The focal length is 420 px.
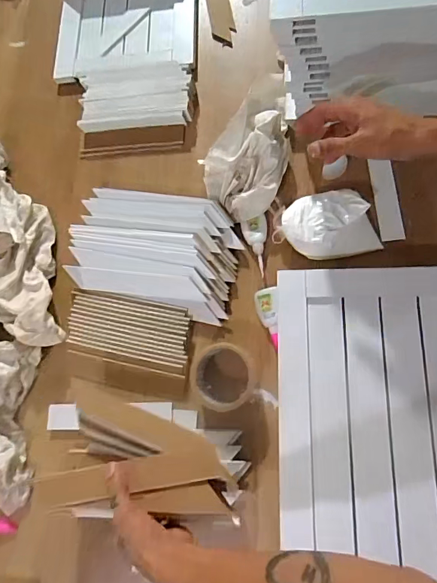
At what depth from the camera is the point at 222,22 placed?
760 millimetres

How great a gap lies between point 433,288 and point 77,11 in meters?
0.851

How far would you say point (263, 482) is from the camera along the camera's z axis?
2.039 feet

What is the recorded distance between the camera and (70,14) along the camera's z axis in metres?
0.805

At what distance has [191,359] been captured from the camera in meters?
0.641

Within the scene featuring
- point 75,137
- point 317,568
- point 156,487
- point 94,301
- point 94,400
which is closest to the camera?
point 317,568

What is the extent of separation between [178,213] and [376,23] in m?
0.387

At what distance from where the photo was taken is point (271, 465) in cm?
63.1

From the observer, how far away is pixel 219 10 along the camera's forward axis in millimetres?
765

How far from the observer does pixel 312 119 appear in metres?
0.495

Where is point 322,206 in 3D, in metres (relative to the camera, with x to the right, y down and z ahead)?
(0.159, -0.131, 0.608)

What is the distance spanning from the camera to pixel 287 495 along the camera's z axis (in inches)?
21.94

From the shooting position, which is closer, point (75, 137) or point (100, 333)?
point (100, 333)

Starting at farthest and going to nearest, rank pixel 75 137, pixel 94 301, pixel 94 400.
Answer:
1. pixel 75 137
2. pixel 94 301
3. pixel 94 400

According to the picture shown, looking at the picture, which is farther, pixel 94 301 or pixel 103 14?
pixel 103 14

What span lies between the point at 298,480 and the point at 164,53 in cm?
73.7

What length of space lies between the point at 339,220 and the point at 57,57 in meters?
0.633

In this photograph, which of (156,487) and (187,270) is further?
(187,270)

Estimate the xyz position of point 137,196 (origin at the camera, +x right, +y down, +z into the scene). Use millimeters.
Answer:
(-134, -163, 697)

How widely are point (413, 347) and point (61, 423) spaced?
20.80 inches

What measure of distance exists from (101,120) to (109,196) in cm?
15.2

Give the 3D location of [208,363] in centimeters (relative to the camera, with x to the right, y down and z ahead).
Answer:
(-1.2, 10.1, 63.5)

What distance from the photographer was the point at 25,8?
848mm
